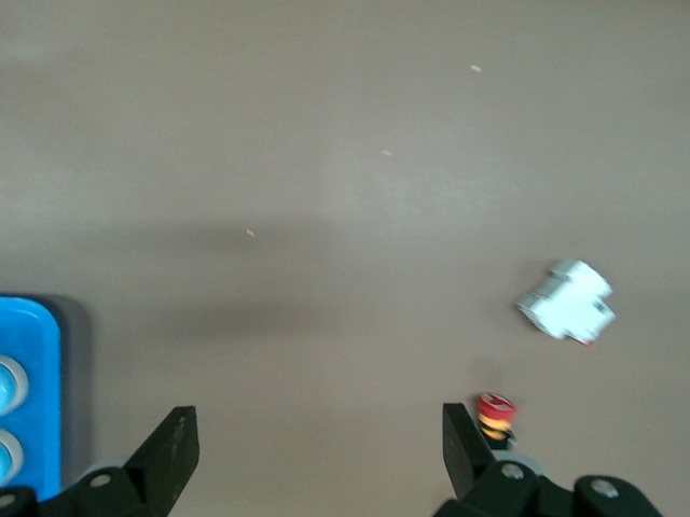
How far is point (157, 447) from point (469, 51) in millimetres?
454

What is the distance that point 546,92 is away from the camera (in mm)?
441

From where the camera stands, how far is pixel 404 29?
429 mm

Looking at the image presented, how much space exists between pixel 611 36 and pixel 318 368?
47.5 cm

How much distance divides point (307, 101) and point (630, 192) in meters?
0.365

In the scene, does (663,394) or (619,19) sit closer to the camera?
(619,19)

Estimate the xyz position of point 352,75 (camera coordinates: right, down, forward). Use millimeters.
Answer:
(5, -192, 432)

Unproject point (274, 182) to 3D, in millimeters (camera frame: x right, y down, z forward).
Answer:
(-77, -82, 441)

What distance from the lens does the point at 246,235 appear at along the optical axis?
1.463 feet

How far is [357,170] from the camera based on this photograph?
17.45 inches

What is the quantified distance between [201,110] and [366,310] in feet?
0.899

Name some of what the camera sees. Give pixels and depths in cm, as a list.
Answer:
- white block (565, 301): 43.1 cm
- red button (495, 411): 44.8 cm

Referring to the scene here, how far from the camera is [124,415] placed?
0.462m

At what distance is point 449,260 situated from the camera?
45.7 cm

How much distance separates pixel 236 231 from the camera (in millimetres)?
445

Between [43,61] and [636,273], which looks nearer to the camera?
[43,61]

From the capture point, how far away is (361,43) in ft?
1.406
